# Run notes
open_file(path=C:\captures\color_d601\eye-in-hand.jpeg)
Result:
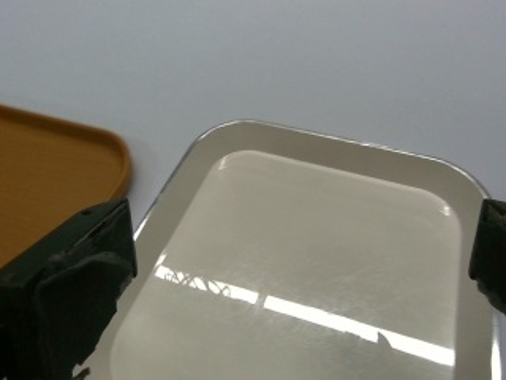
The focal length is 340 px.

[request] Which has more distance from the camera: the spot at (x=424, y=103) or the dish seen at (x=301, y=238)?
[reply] the spot at (x=424, y=103)
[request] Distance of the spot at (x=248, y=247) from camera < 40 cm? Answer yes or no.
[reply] yes
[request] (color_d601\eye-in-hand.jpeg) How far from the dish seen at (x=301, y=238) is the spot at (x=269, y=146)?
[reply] 5.9 cm
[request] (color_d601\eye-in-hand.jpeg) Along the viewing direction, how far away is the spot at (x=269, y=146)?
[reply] 19.8 cm
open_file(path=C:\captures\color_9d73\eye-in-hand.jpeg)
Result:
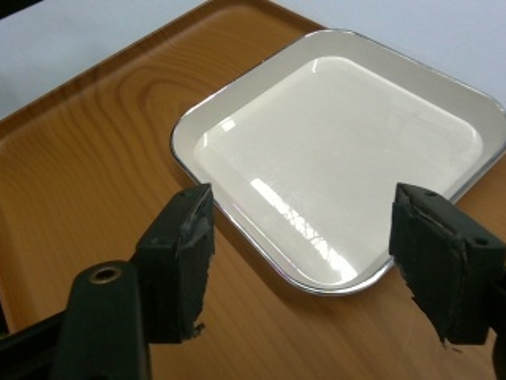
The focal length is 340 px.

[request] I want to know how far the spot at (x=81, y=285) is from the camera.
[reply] 6.6 cm
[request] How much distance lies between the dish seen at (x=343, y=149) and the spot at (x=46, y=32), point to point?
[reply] 34.5 cm
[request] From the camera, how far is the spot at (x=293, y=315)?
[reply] 15.7 cm
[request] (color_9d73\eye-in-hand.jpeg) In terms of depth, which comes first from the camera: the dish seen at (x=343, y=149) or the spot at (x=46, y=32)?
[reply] the dish seen at (x=343, y=149)
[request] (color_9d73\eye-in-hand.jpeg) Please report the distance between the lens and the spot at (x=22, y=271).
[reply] 20.3 cm
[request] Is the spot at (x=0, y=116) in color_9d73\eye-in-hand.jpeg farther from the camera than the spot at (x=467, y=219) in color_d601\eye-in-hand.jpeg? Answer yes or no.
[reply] yes
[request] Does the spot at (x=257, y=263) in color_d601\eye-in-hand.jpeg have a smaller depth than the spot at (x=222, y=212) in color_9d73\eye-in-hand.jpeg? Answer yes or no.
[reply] yes
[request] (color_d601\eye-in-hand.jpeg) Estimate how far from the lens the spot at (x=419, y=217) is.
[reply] 16.9 cm
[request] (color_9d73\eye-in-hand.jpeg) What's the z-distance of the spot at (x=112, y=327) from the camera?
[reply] 5.7 cm
